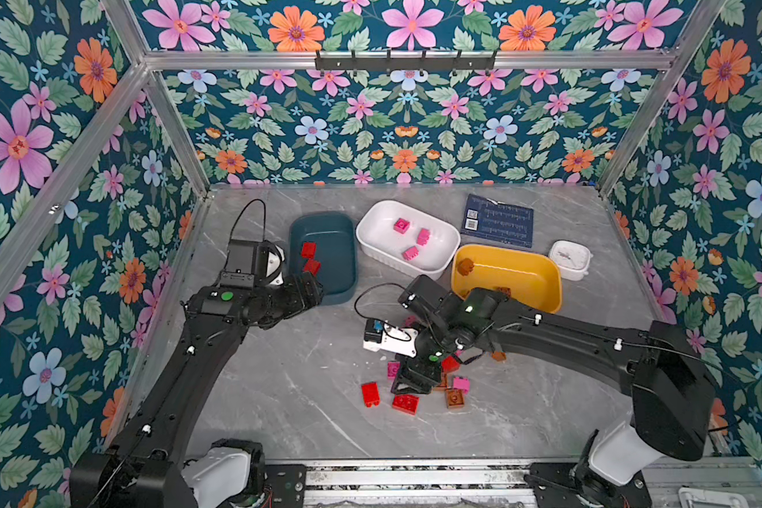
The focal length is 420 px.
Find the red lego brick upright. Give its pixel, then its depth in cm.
(370, 391), 85.4 cm
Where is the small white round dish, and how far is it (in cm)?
(573, 259), 102.4 cm
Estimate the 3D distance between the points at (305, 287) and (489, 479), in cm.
48.0
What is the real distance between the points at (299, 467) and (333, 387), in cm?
15.3
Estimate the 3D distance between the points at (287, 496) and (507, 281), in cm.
64.3
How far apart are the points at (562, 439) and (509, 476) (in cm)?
12.9
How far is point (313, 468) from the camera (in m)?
0.783
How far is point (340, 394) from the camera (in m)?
0.860
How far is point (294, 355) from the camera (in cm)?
91.3
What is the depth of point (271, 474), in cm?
76.2
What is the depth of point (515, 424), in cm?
82.3
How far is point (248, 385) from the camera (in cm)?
86.8
